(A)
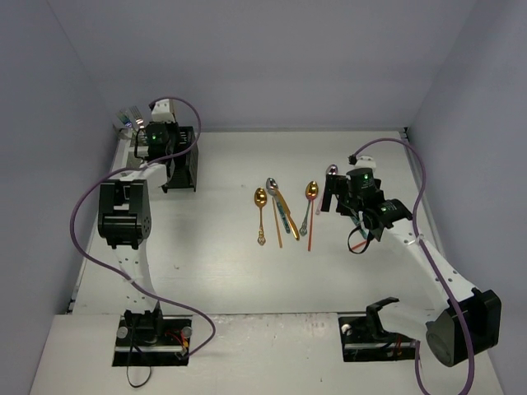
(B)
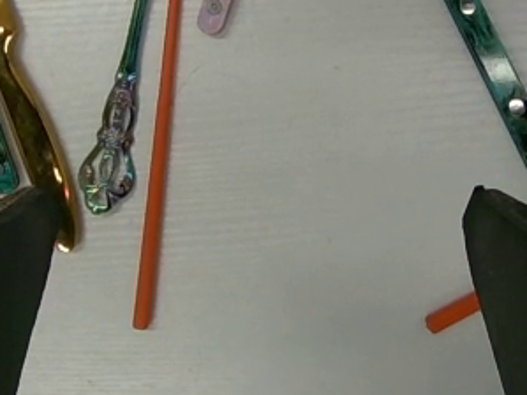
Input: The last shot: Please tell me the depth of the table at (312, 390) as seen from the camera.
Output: Looks like 31.8 centimeters.
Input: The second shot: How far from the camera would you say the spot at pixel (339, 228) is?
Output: It's roughly 30.7 centimeters from the lens.
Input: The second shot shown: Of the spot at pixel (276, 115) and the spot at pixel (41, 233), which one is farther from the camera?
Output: Probably the spot at pixel (276, 115).
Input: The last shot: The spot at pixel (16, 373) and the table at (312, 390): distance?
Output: About 20.3 centimeters apart.
